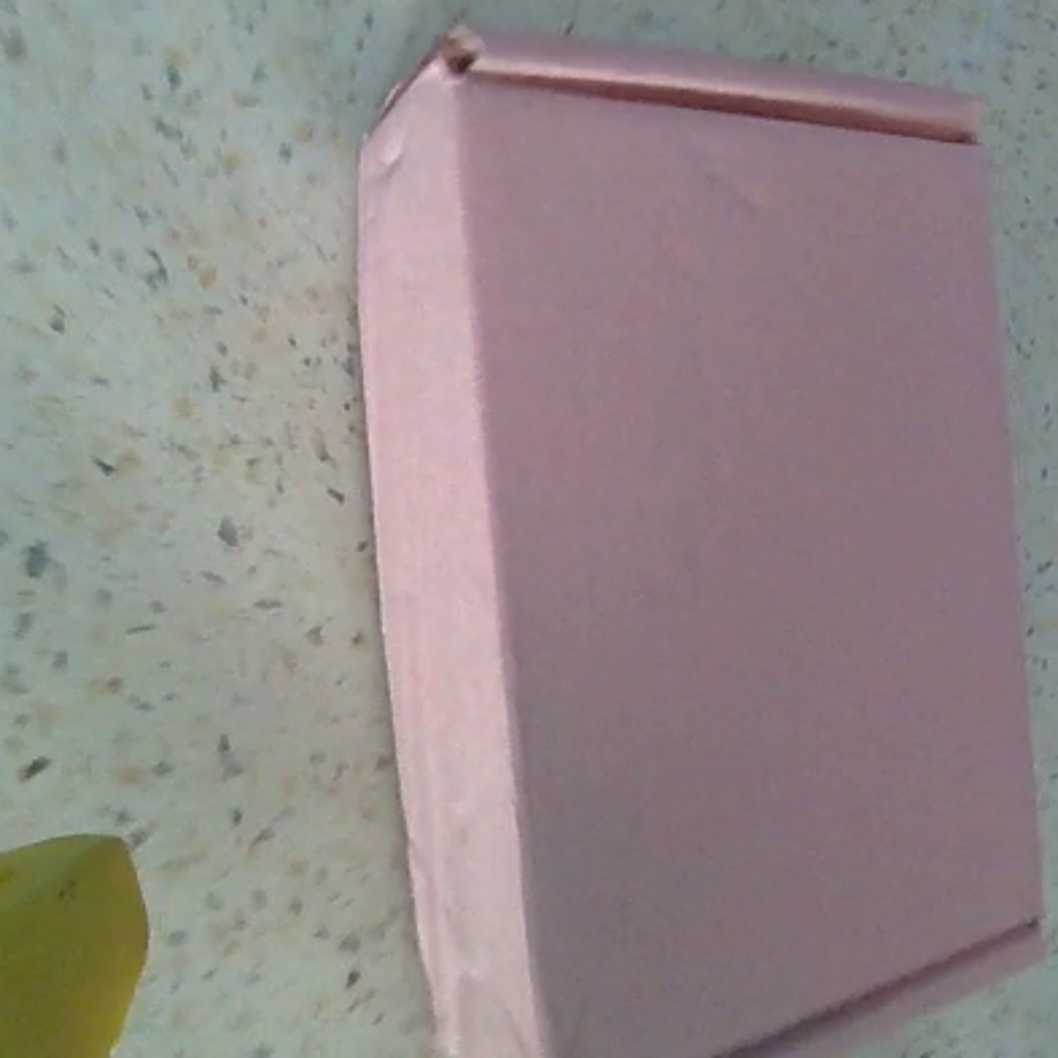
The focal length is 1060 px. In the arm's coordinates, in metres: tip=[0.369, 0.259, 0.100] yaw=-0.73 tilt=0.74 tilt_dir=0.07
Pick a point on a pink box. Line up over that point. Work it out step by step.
Pink box: pixel (679, 313)
Where the gripper would land: (332, 740)
Gap right in the picture ≈ 0.037 m
Gap up in the picture ≈ 0.064 m
Picture right, in the arm's axes = (cos(yaw), sin(yaw)) = (cos(-0.73), sin(-0.73)) = (0.745, -0.667)
Picture up, in the arm's axes = (-sin(yaw), cos(yaw)) = (0.667, 0.745)
Move = gap right * picture right + gap up * picture up = 0.037 * (0.745, -0.667) + 0.064 * (0.667, 0.745) = (0.070, 0.023) m
Goal = tip + move = (0.369, 0.259) + (0.070, 0.023) = (0.439, 0.282) m
Length of the move = sqrt(0.070^2 + 0.023^2) = 0.074 m
Lined up before the move (within 0.02 m)? 0.074 >= 0.02, so no
